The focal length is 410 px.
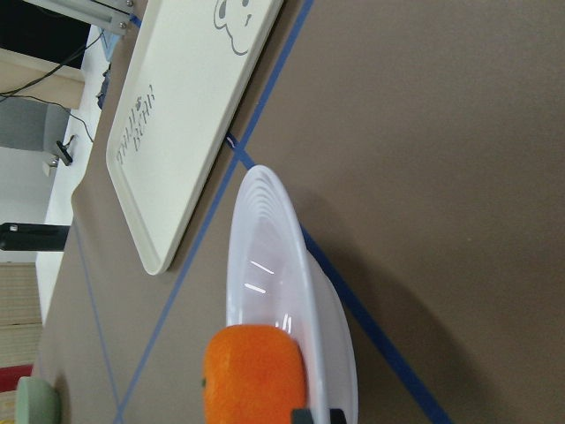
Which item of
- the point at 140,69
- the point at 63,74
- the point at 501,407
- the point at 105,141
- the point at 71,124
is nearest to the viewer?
the point at 501,407

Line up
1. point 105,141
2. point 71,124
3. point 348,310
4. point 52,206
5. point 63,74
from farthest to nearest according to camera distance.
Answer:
point 52,206, point 71,124, point 63,74, point 105,141, point 348,310

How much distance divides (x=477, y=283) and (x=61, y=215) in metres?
1.40

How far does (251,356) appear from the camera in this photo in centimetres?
18.3

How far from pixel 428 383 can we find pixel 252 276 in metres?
0.12

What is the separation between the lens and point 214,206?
37.5 cm

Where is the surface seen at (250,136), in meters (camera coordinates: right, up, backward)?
(-0.028, 0.061, -0.337)

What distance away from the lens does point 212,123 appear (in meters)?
0.38

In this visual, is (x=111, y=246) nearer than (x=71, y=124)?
Yes

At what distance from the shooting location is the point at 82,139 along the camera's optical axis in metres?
1.19

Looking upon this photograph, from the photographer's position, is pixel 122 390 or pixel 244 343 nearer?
pixel 244 343

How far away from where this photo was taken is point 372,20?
0.25 metres

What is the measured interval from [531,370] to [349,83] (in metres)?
0.18

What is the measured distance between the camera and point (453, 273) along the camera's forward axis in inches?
7.75

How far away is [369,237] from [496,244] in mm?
71

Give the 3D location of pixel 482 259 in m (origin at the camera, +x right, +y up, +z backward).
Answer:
(0.091, -0.022, -0.187)

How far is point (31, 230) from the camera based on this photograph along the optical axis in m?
1.04

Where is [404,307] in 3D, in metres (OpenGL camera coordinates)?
(0.064, -0.051, -0.216)

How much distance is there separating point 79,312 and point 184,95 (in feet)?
1.50

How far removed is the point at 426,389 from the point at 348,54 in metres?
0.20

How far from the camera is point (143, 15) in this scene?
1.800 feet

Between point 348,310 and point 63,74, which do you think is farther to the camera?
point 63,74

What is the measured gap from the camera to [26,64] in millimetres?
1147
